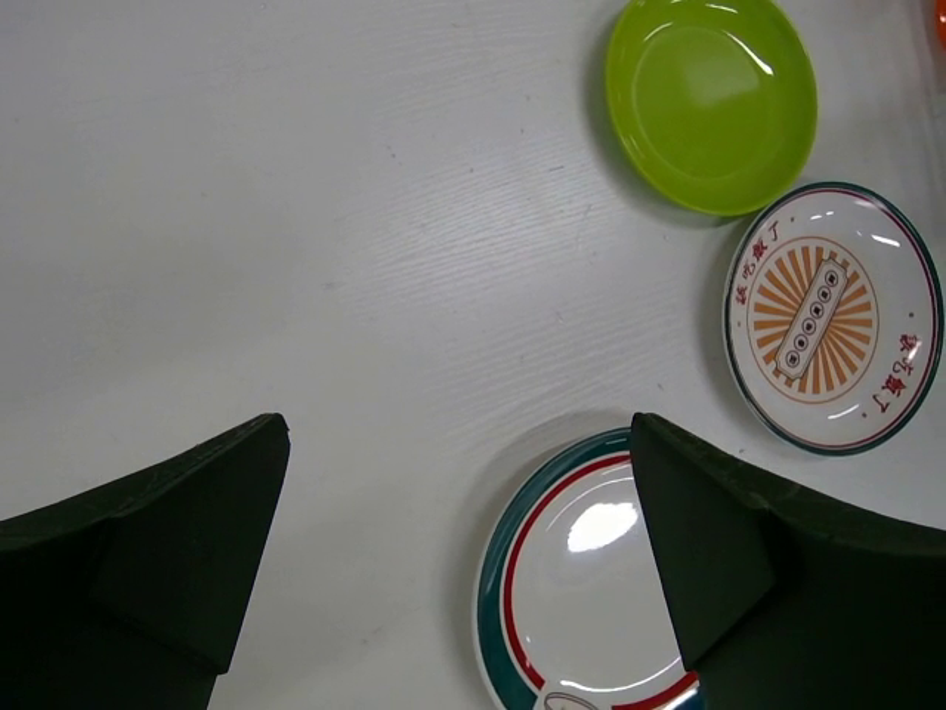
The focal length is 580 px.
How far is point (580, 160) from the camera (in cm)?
34.7
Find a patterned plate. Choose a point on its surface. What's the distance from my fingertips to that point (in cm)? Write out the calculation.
Where the fingertips would meet: at (454, 426), depth ≈ 14.9 cm
Patterned plate: at (832, 311), depth ≈ 38.9 cm
Forward = object depth − fingertip depth = 38.9 − 14.9 = 24.0 cm
Right of the fingertips ≈ 24.7 cm
Down from the fingertips ≈ -5.1 cm
Straight-line distance = √(forward² + right² + down²) = √(24.0² + 24.7² + (-5.1)²) = 34.8 cm
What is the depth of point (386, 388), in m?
0.32
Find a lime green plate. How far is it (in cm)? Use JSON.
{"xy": [711, 80], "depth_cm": 36.6}
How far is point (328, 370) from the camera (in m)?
0.31
